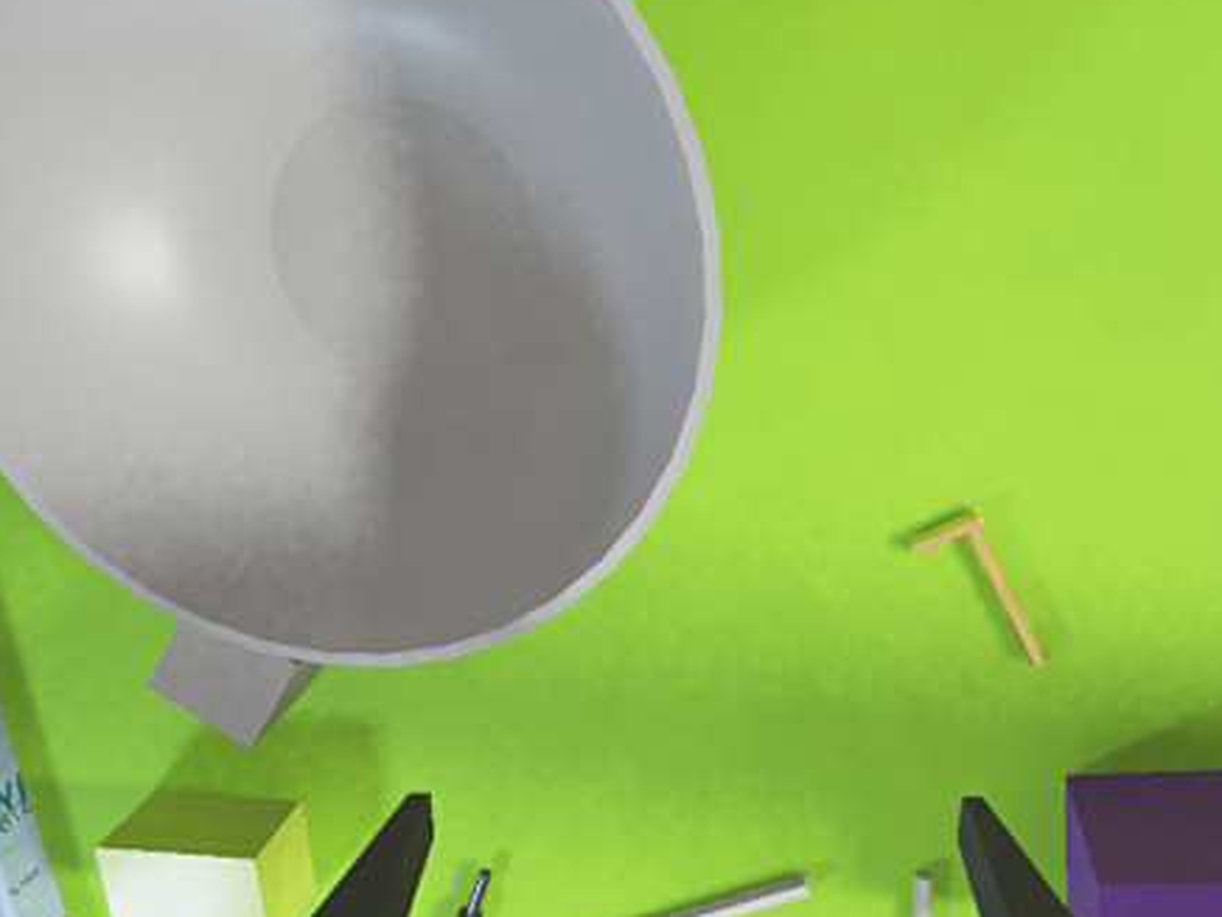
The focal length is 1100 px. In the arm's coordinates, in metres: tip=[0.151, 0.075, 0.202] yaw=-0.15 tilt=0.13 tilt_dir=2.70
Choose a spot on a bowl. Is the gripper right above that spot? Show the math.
Bowl: pixel (306, 245)
Spot straight below the gripper: (758, 544)
Error right in the image ≈ -0.112 m
Error up in the image ≈ 0.072 m
Image right, in the arm's axes = (cos(yaw), sin(yaw)) = (cos(-0.15), sin(-0.15)) = (0.989, -0.149)
Image up, in the arm's axes = (-sin(yaw), cos(yaw)) = (0.149, 0.989)
Move = error right × image right + error up × image up = -0.112 × (0.989, -0.149) + 0.072 × (0.149, 0.989) = (-0.100, 0.088) m
Target = tip + move = (0.151, 0.075) + (-0.100, 0.088) = (0.051, 0.163) m
Distance to move = √((-0.100)² + 0.088²) = 0.133 m
Lined up (within 0.02 m)? 0.133 ≥ 0.02, so no
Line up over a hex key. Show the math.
Hex key: pixel (993, 573)
Spot straight below the gripper: (758, 544)
Error right in the image ≈ 0.060 m
Error up in the image ≈ -0.002 m
Image right, in the arm's axes = (cos(yaw), sin(yaw)) = (cos(-0.15), sin(-0.15)) = (0.989, -0.149)
Image up, in the arm's axes = (-sin(yaw), cos(yaw)) = (0.149, 0.989)
Move = error right × image right + error up × image up = 0.060 × (0.989, -0.149) + (-0.002) × (0.149, 0.989) = (0.059, -0.011) m
Target = tip + move = (0.151, 0.075) + (0.059, -0.011) = (0.210, 0.064) m
Distance to move = √(0.059² + (-0.011)²) = 0.060 m
Lined up before moving (within 0.02 m)? 0.060 ≥ 0.02, so no
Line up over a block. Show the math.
Block: pixel (1189, 898)
Spot straight below the gripper: (758, 544)
Error right in the image ≈ 0.108 m
Error up in the image ≈ -0.064 m
Image right, in the arm's axes = (cos(yaw), sin(yaw)) = (cos(-0.15), sin(-0.15)) = (0.989, -0.149)
Image up, in the arm's axes = (-sin(yaw), cos(yaw)) = (0.149, 0.989)
Move = error right × image right + error up × image up = 0.108 × (0.989, -0.149) + (-0.064) × (0.149, 0.989) = (0.097, -0.079) m
Target = tip + move = (0.151, 0.075) + (0.097, -0.079) = (0.248, -0.004) m
Distance to move = √(0.097² + (-0.079)²) = 0.125 m
Lined up before moving (within 0.02 m)? 0.125 ≥ 0.02, so no
